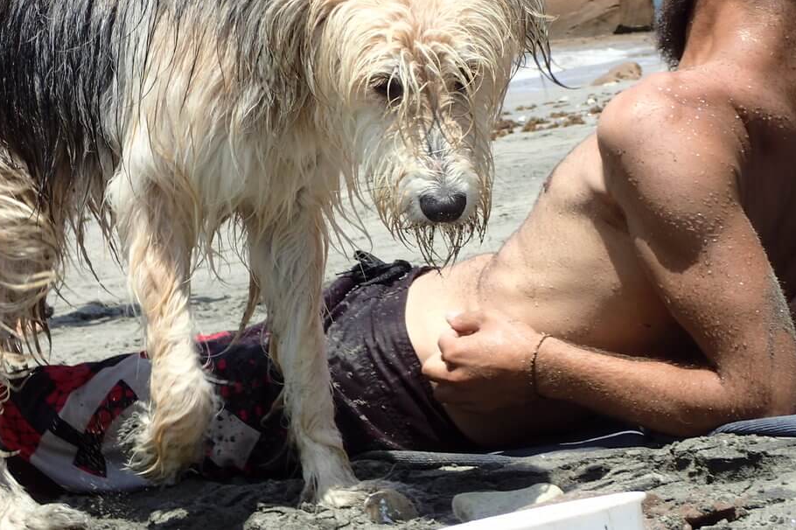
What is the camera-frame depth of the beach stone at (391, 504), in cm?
347.3
